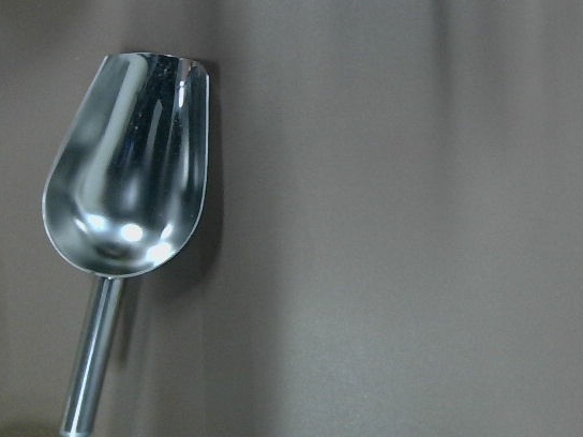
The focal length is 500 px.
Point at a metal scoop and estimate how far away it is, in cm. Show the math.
Position in the image: (124, 187)
Opposite edges: (42, 213), (163, 263)
Span in pixels = sqrt((163 - 42)^2 + (263 - 213)^2) = 131 px
Actual span ≈ 7.7 cm
Distance = focal length * actual span / span in pixels = 500 * 7.7 / 131 = 29.4 cm
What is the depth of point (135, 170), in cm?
30.4
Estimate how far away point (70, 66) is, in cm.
33.9
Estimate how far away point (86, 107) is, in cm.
30.8
